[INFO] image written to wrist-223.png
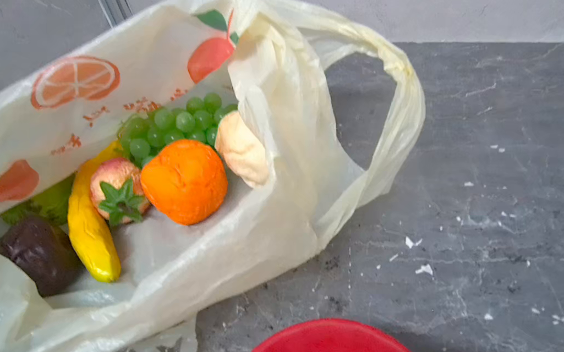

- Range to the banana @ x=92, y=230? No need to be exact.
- Roughly 307 millimetres.
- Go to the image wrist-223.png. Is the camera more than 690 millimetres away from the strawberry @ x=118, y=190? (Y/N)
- N.
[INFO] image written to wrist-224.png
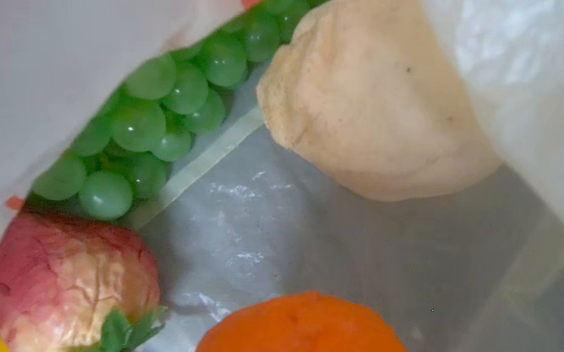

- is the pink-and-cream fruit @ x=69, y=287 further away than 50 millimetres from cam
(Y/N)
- Y.
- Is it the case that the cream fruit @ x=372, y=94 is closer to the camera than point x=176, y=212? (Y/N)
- Y.
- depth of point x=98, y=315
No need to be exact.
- Roughly 121 millimetres.
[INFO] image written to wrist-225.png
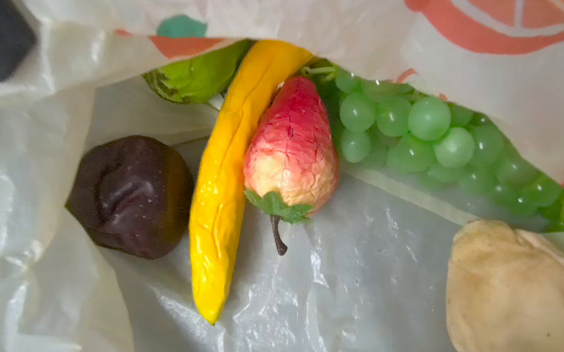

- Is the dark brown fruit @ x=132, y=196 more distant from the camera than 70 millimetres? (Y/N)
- Y.
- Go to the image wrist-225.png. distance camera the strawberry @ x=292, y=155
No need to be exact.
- Roughly 174 millimetres.
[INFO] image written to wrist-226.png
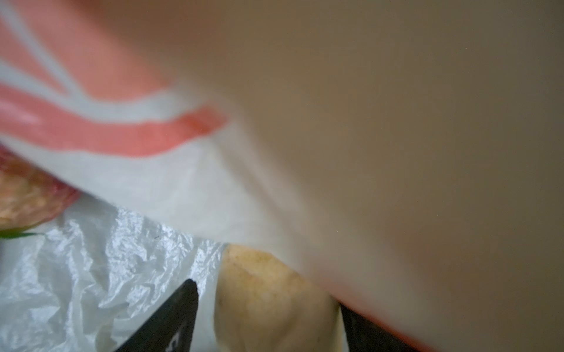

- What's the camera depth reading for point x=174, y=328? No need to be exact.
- Roughly 71 millimetres.
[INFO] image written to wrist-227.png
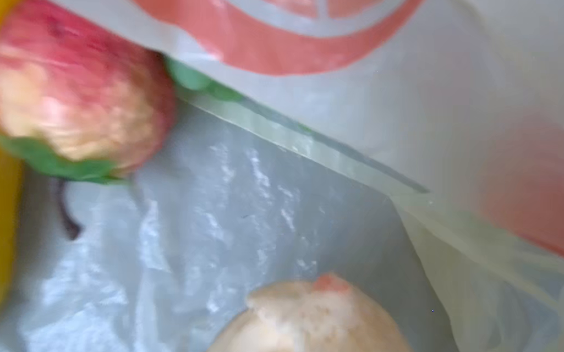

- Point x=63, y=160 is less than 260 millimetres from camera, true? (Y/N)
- Y.
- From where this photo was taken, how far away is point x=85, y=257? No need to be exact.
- Roughly 147 millimetres.
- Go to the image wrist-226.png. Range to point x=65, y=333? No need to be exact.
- Roughly 110 millimetres.
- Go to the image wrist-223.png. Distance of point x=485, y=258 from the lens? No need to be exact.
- Roughly 236 millimetres.
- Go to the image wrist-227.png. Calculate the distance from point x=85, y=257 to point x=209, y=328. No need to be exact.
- Roughly 55 millimetres.
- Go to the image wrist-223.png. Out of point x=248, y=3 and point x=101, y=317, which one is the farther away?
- Point x=248, y=3.
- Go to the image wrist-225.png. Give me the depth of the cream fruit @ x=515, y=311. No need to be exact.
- Roughly 144 millimetres.
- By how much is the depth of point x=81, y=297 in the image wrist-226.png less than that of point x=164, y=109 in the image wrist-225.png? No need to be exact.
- 115 millimetres.
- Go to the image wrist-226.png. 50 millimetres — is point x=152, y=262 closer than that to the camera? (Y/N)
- N.
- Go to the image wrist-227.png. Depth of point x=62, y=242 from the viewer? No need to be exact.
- Roughly 146 millimetres.
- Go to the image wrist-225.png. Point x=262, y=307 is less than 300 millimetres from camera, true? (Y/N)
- Y.
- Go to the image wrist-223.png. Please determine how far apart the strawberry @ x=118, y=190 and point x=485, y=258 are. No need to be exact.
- Roughly 290 millimetres.
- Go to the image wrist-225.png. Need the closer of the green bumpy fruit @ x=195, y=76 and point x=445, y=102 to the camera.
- Point x=445, y=102.
